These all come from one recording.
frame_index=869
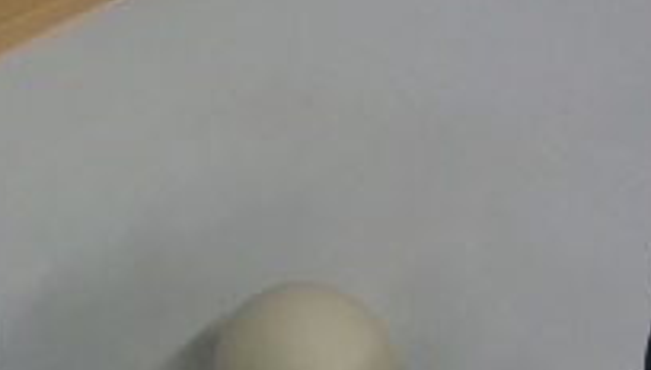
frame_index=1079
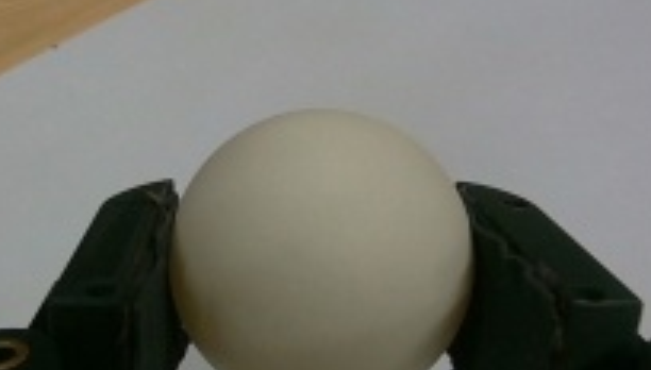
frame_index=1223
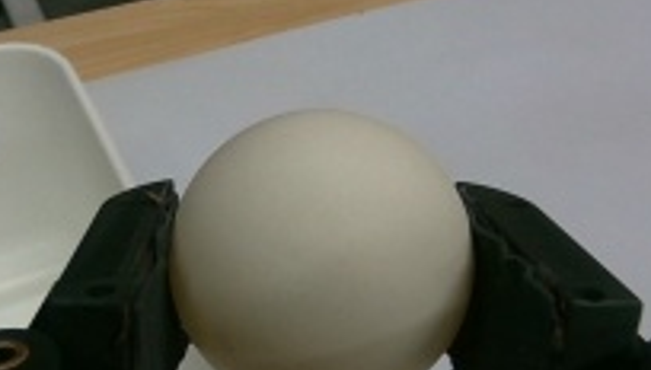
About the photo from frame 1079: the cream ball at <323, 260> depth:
7 cm
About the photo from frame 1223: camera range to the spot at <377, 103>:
38 cm
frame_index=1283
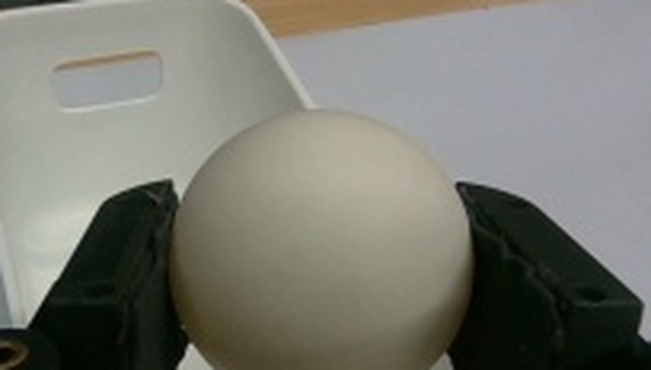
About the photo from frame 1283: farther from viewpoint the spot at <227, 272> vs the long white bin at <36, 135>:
the long white bin at <36, 135>
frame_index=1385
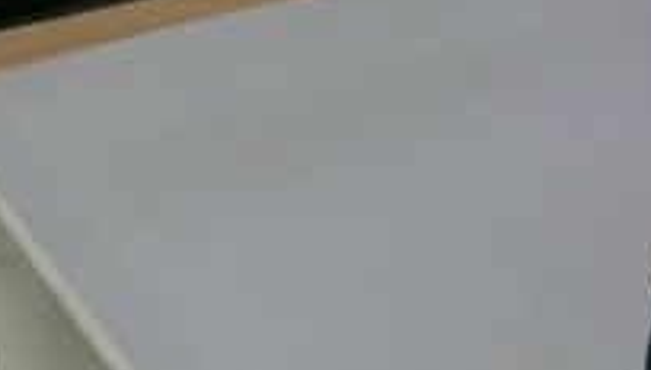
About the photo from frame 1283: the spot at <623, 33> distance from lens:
46 cm
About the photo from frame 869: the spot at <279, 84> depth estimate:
24 cm
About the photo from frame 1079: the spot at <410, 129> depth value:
31 cm
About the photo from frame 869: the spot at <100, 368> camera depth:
17 cm
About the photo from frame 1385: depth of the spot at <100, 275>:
25 cm
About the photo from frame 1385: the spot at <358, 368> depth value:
23 cm
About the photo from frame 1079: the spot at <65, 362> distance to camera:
7 cm
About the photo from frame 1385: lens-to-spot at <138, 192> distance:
30 cm
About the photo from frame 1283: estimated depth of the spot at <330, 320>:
8 cm
